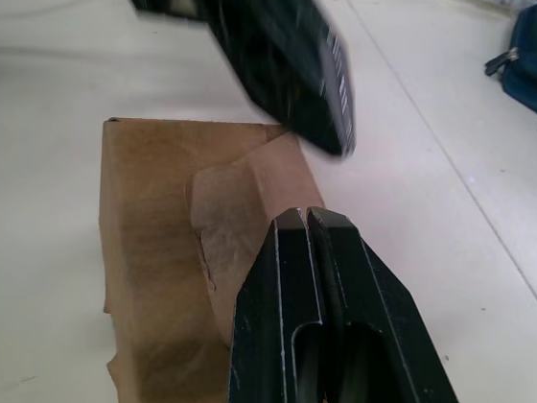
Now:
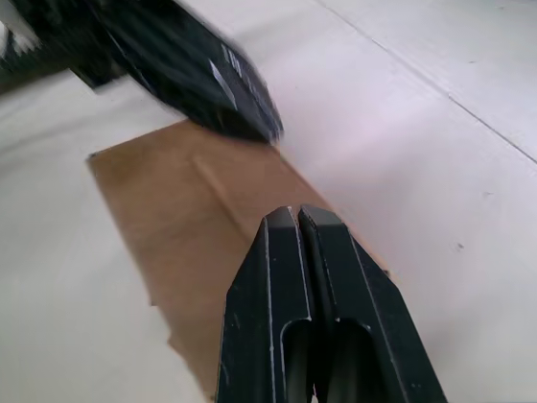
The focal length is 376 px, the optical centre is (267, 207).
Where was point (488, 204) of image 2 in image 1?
[480, 313]
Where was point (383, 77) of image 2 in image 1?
[414, 139]
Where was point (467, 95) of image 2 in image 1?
[485, 191]
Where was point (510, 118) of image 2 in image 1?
[518, 230]
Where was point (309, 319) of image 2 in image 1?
on the gripper
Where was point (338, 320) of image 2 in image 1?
on the gripper
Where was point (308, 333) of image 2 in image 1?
on the gripper
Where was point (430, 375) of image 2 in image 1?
on the gripper
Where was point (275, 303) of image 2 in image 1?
on the gripper
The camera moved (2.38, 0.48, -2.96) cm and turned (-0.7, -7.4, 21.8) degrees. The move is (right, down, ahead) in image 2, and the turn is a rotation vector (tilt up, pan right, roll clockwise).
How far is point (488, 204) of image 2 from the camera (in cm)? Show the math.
Match in image 1: (480, 313)
Lens distortion: small
Corrected for the turn = (480, 313) rotated by (0.7, 7.4, -21.8) degrees = (575, 214)
Disparity in x = 575 − 488 = 87 px
Pixels from centre = 575 − 267 = 308 px
Depth = (focal length × move right − pixels from centre × move ahead) ÷ disparity = (376 × 2.38 − 308 × (-2.96)) ÷ 87 = (894.88 − (-911.68)) ÷ 87 = 1806.56 ÷ 87 = 20.8 cm
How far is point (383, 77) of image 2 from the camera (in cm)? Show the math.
Match in image 1: (414, 139)
Lens distortion: small
Corrected for the turn = (414, 139) rotated by (0.7, 7.4, -21.8) degrees = (433, 68)
Disparity in x = 433 − 383 = 50 px
Pixels from centre = 433 − 267 = 166 px
Depth = (focal length × move right − pixels from centre × move ahead) ÷ disparity = (376 × 2.38 − 166 × (-2.96)) ÷ 50 = (894.88 − (-491.36)) ÷ 50 = 1386.24 ÷ 50 = 27.7 cm
